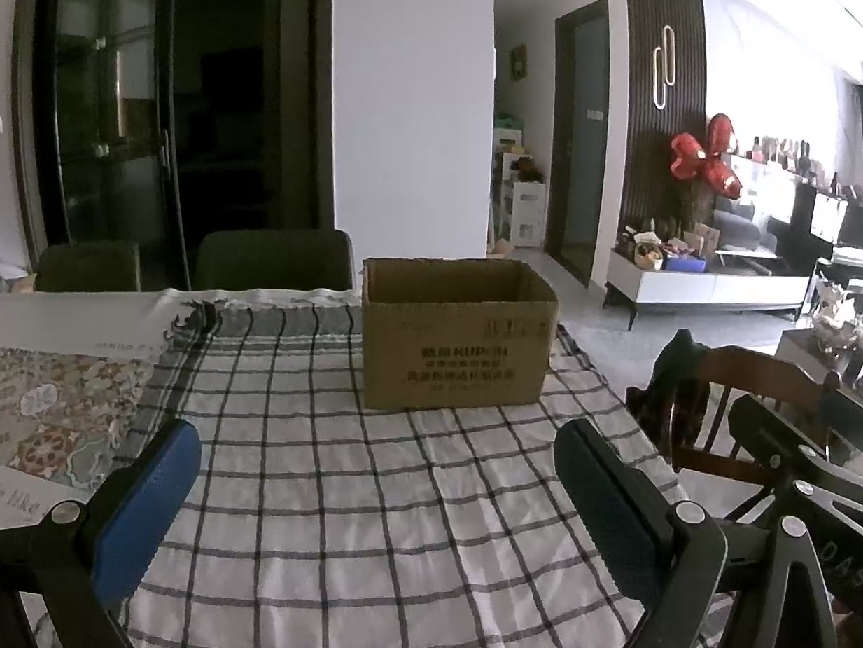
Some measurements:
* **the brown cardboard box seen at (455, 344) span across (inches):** 9.0
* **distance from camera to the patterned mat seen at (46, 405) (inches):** 19.4
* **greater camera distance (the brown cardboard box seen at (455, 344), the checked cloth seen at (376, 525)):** brown cardboard box
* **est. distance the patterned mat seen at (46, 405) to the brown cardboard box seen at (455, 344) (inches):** 23.4
